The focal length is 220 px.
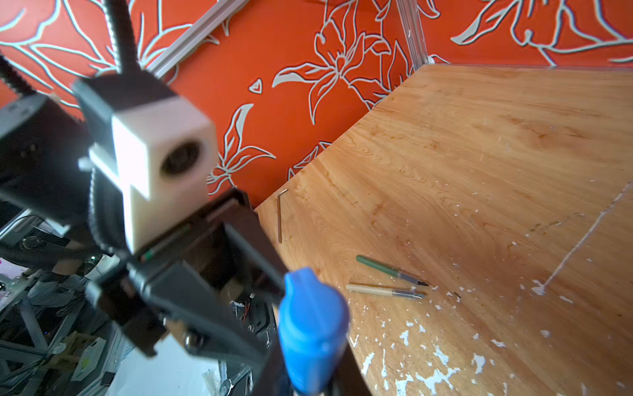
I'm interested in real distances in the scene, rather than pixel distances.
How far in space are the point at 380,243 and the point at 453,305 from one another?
139 millimetres

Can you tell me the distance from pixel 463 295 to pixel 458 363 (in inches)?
2.94

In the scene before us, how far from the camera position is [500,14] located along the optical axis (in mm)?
484

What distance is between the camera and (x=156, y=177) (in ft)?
0.301

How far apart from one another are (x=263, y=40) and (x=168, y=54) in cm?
22.9

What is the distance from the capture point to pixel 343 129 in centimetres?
76.9

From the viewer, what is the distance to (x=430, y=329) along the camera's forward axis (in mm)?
288

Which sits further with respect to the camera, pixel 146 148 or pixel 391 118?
pixel 391 118

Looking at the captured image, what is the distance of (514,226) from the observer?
309 millimetres

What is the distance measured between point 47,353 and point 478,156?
144.79 inches

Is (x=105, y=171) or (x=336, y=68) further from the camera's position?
(x=336, y=68)

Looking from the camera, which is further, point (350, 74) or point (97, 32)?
point (350, 74)

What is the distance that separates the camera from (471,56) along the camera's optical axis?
593mm

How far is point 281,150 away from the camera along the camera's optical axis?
0.724 m

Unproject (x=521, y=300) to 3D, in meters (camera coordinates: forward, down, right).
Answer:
(0.260, 0.120, 0.249)

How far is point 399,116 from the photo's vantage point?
2.009ft

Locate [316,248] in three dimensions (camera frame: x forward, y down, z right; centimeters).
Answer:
(47.9, 11.5, 1.7)

